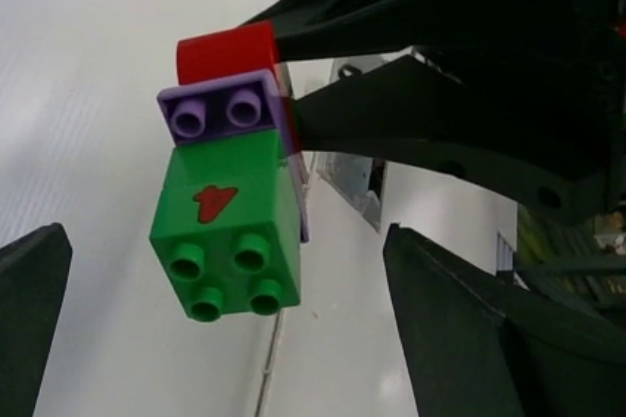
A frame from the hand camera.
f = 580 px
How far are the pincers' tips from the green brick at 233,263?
The green brick at 233,263 is 0.013 m away.

